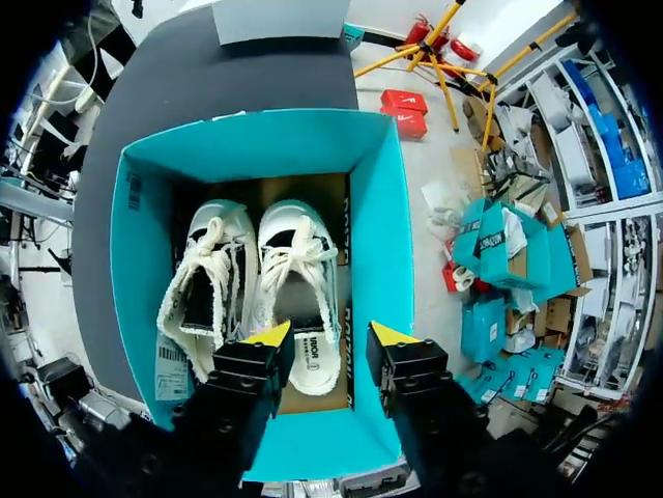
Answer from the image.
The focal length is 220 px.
Query: How far off is the shoebox near (377, 259) from whoever took this picture? Tell me briefly.
Result: I'd estimate 225 millimeters.
Query: Could you check if the spot at pixel (246, 185) is closer to the camera than 710 millimeters?
Result: Yes.
Query: Distance of the spot at pixel (314, 433) from the lens? Tell me briefly.
Result: Roughly 233 millimeters from the viewpoint.
Query: Roughly how far is the shoebox near (377, 259) from the spot at pixel (246, 185) in the actual scene? Tell me briefly.
Result: 220 millimeters or so.
Query: Is the spot at pixel (428, 324) nearer the camera than the spot at pixel (225, 173) is?
Result: No.
Query: which of the spot at pixel (440, 284) and the spot at pixel (220, 84) does the camera see from farther away
Tell me briefly.
Result: The spot at pixel (440, 284) is further away.
Query: What is the distance between the camera and the spot at pixel (480, 118)? Tell me briefly.
Result: Depth: 1262 millimeters.
